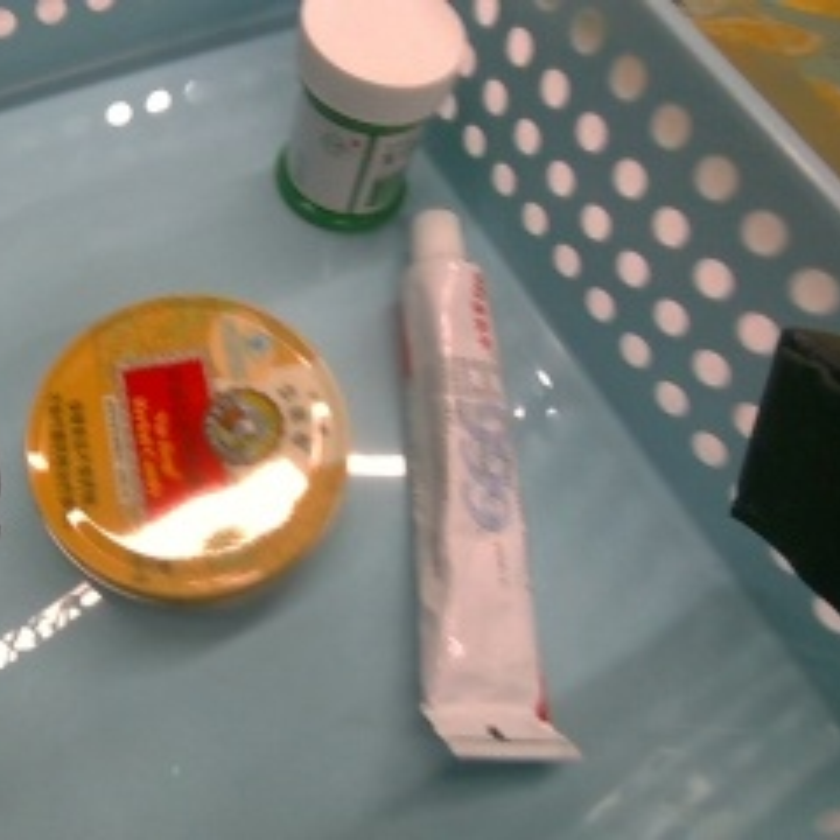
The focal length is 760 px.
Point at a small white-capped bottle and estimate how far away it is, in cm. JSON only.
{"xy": [365, 106], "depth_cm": 17.6}
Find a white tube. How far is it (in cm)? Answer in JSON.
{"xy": [470, 509], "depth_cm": 17.4}
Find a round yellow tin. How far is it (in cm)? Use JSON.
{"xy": [183, 449], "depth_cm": 16.2}
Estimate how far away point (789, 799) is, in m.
0.167
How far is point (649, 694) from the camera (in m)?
0.176
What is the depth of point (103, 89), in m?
0.231
